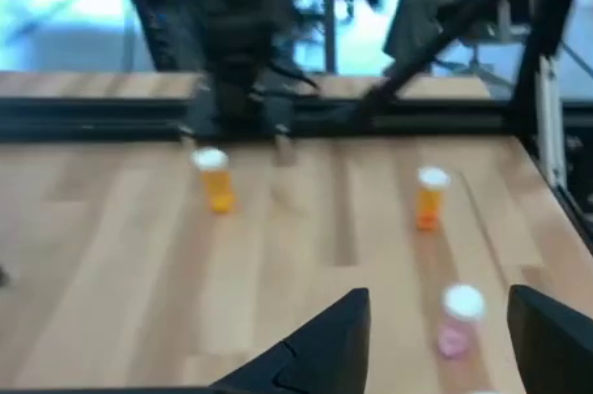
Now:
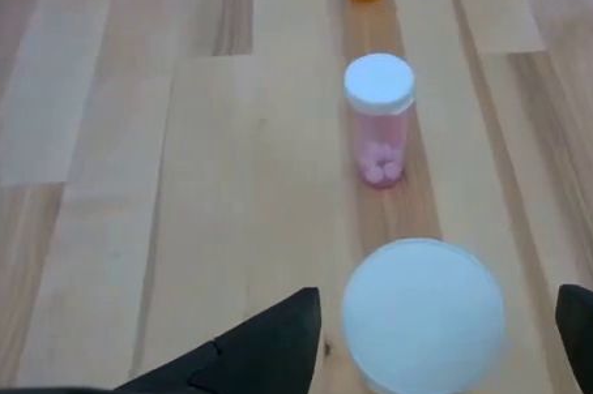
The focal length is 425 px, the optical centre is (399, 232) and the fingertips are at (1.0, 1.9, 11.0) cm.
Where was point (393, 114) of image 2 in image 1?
[472, 321]
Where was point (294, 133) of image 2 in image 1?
[391, 320]
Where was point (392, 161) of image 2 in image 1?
[458, 341]
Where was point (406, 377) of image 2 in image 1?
out of view
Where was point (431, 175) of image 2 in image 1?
[481, 349]
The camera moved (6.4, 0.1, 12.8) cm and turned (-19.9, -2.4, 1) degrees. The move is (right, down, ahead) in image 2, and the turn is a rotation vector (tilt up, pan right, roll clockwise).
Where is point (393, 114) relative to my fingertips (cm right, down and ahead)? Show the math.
Same point in image 1: (472, 321)
Lens distortion: small
With the camera's turn undone = (472, 321) rotated by (19.9, 2.4, -1) degrees = (490, 170)
Parallax in x = 490 - 393 = 97 px
Pixels from centre = 490 - 399 = 91 px
Depth = (focal length × move right - pixels from centre × move ahead) / parallax = (425 × 6.4 - 91 × 12.8) / 97 = (2720 - 1164.8) / 97 = 1555.2 / 97 = 16.0 cm
Right of the camera = (x - centre x) × depth / focal length = (393 - 399) × 16.0 / 425 = -0.2 cm
Down from the camera = (y - centre y) × depth / focal length = (114 - 232) × 16.0 / 425 = -4.4 cm
From the fingertips = (right, down, depth) - fingertips = (-0.2, -4.4, 16.0) - (1.0, 1.9, 11.0) = (-1.2, -6.3, 5.0) cm
Would the fingertips close on that exact spot? no
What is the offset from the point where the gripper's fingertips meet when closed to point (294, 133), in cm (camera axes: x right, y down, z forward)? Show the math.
Same point in image 1: (391, 320)
Lens distortion: small
With the camera's turn undone = (391, 320) rotated by (19.9, 2.4, -1) degrees = (409, 171)
Parallax in x = 409 - 294 = 115 px
Pixels from centre = 409 - 399 = 10 px
Depth = (focal length × move right - pixels from centre × move ahead) / parallax = (425 × 6.4 - 10 × 12.8) / 115 = (2720 - 128) / 115 = 2592 / 115 = 22.5 cm
Right of the camera = (x - centre x) × depth / focal length = (294 - 399) × 22.5 / 425 = -5.6 cm
Down from the camera = (y - centre y) × depth / focal length = (133 - 232) × 22.5 / 425 = -5.2 cm
From the fingertips = (right, down, depth) - fingertips = (-5.6, -5.2, 22.5) - (1.0, 1.9, 11.0) = (-6.6, -7.1, 11.5) cm
Would the fingertips close on that exact spot? no
